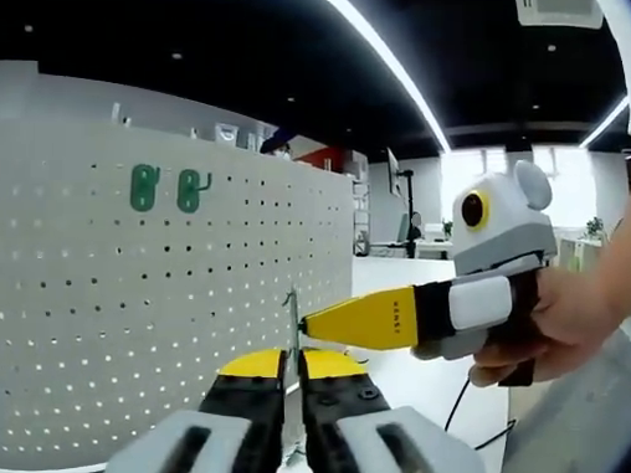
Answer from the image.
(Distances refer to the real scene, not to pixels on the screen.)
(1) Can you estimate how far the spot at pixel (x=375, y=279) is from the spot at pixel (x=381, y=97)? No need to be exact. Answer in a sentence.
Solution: The Euclidean distance from the spot at pixel (x=381, y=97) to the spot at pixel (x=375, y=279) measures 3.1 metres.
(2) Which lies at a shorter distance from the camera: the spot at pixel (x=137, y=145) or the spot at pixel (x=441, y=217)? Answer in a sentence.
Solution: Of the two, the spot at pixel (x=137, y=145) and the spot at pixel (x=441, y=217), the one nearest the camera is the spot at pixel (x=137, y=145).
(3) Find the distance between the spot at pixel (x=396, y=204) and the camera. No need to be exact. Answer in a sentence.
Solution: The camera is separated from the spot at pixel (x=396, y=204) by 5.2 metres.
